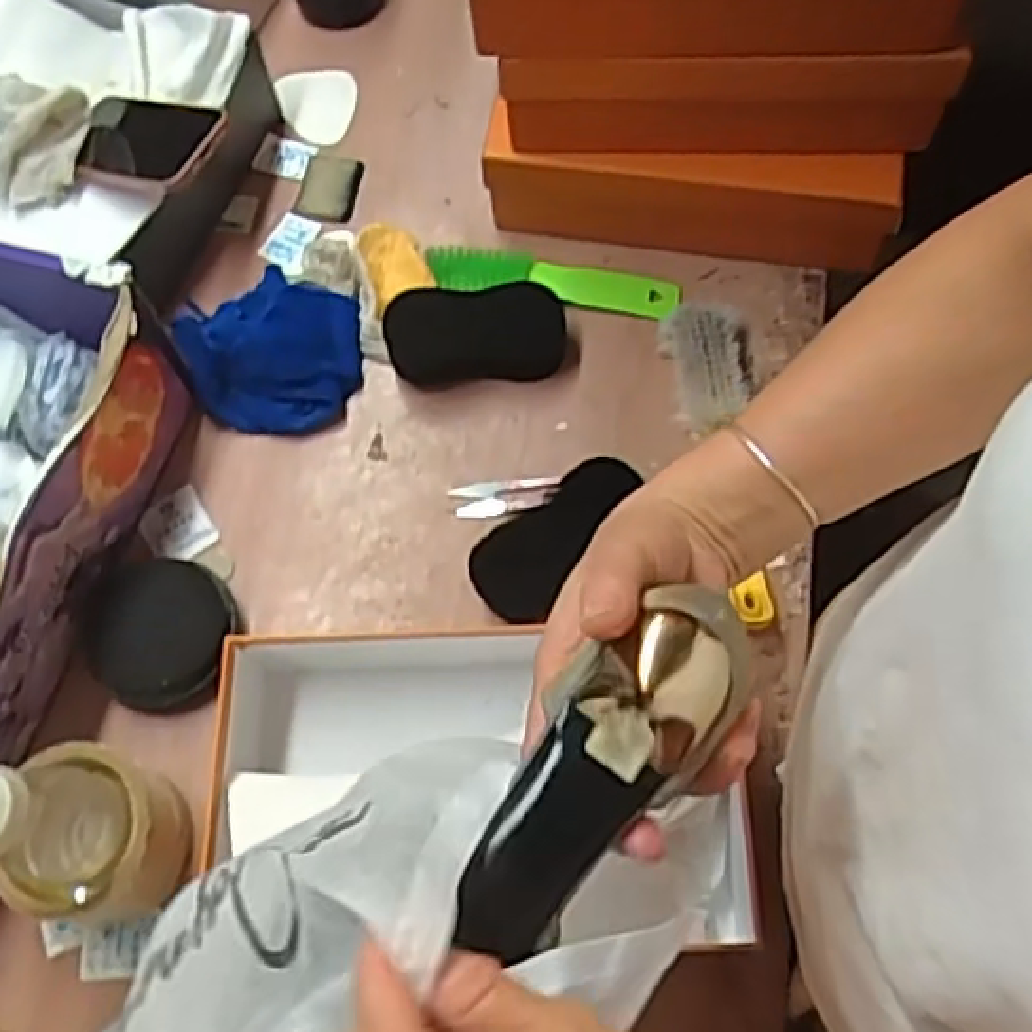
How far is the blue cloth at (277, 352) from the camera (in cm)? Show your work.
Opposite edges: (174, 347), (361, 347)
Real span ≈ 13.5 cm
Span in the image = 361 - 174 = 187 px
Focal length ≈ 1070 px
Depth = focal length × real span / span in the image = 1070 × 13.5 / 187 = 77.2 cm
